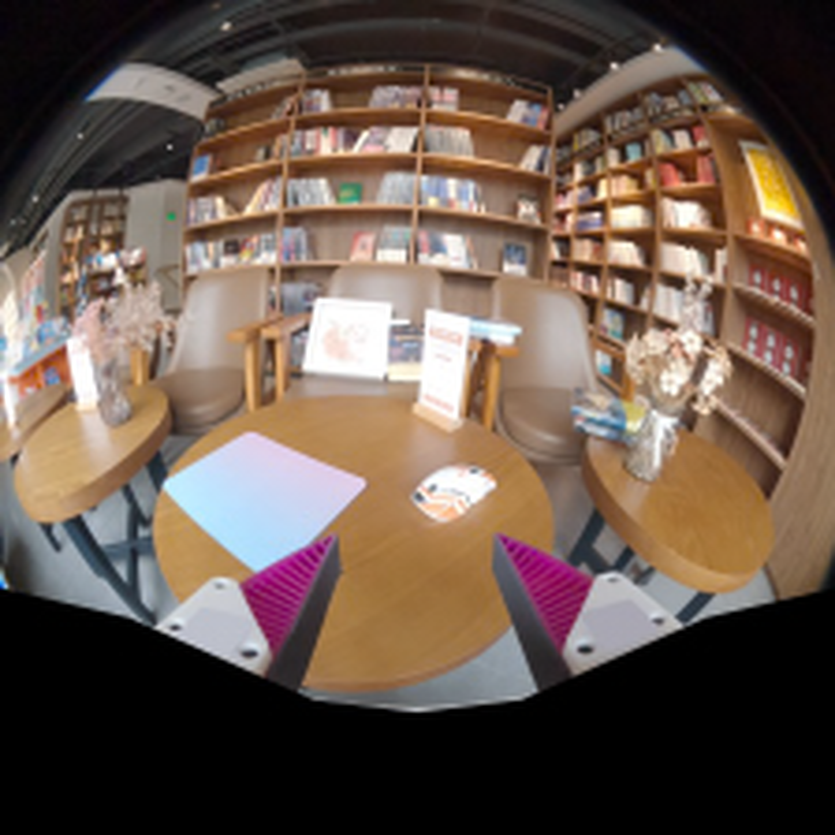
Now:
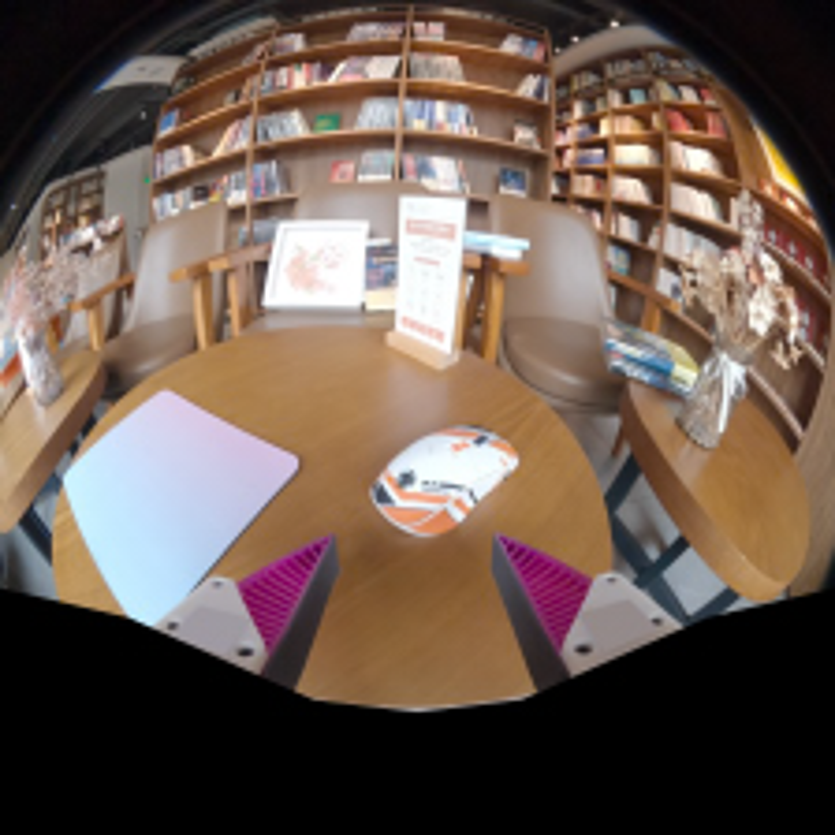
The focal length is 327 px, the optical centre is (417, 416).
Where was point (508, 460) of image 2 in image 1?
[490, 483]
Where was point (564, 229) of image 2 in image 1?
[556, 307]
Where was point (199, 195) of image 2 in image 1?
[230, 250]
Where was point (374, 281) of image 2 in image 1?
[396, 356]
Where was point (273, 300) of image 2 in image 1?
[312, 365]
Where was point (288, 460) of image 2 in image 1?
[358, 481]
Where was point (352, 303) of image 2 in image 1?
[377, 374]
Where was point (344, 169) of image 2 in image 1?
[365, 241]
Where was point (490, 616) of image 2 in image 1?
[478, 560]
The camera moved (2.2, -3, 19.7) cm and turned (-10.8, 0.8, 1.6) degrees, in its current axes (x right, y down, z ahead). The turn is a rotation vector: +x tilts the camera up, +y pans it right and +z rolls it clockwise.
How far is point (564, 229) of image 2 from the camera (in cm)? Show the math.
Match in image 1: (556, 307)
Lens distortion: too large to triangulate
Depth by eye ≈ 88.8 cm
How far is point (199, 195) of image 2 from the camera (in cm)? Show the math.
Match in image 1: (230, 250)
Lens distortion: too large to triangulate
Depth by eye ≈ 132.9 cm
